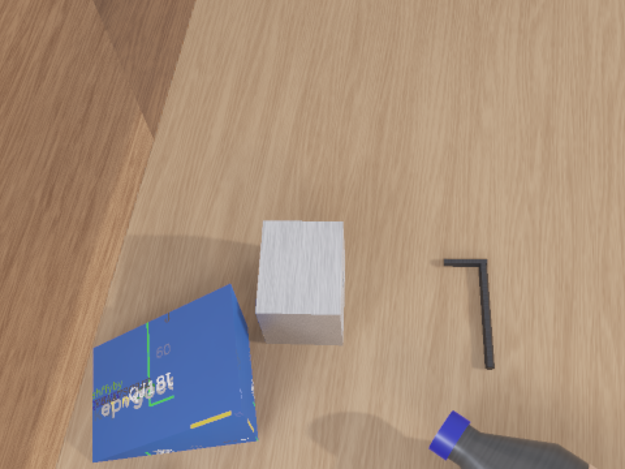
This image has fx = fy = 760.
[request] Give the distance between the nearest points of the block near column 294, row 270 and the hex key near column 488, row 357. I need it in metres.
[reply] 0.076
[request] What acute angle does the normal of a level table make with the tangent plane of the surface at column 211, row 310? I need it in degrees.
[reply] 56
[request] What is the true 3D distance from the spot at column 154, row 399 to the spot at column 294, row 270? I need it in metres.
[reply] 0.132
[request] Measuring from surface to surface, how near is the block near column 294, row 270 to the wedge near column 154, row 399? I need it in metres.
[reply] 0.013
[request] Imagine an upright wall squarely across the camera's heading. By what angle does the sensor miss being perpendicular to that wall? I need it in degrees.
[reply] 28
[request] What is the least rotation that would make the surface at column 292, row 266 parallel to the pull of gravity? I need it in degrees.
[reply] 90
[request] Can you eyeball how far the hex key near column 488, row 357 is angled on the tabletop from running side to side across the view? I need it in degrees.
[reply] 88
